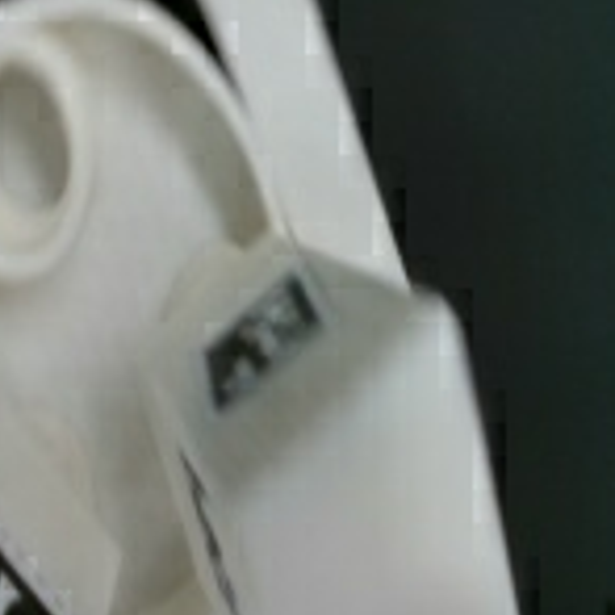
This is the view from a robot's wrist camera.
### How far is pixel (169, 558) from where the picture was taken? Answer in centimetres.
around 18.2 centimetres

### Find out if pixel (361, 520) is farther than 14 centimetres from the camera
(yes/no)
no

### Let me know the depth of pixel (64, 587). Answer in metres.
around 0.141 metres

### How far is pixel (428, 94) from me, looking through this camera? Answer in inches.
around 7.4 inches

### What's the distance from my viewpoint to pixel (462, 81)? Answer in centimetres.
around 18.9 centimetres

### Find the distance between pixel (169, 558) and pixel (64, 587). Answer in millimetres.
around 44 millimetres

